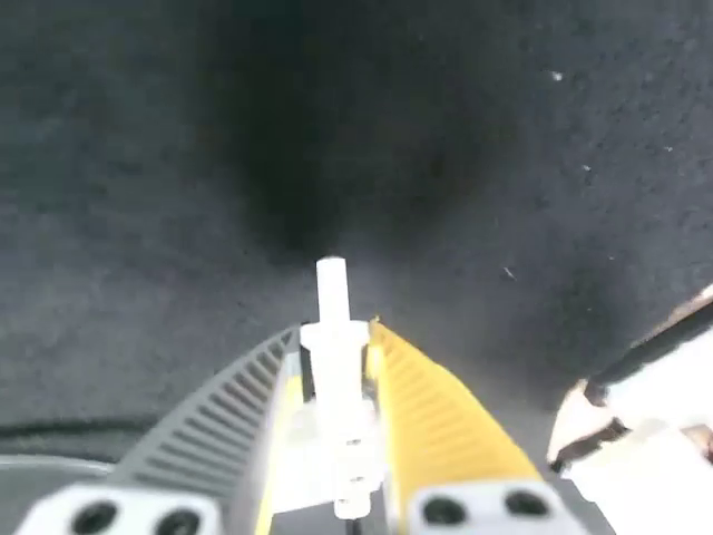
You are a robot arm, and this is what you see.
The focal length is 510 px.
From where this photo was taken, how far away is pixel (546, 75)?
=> about 11.8 centimeters
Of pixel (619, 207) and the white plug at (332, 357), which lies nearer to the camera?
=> the white plug at (332, 357)
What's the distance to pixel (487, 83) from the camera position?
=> about 11.6 centimeters
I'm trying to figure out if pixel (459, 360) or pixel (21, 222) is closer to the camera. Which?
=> pixel (21, 222)
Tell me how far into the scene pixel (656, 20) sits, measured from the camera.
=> about 11.7 centimeters
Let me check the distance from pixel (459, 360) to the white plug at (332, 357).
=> about 6.8 centimeters
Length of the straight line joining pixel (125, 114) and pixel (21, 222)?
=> about 3.4 centimeters
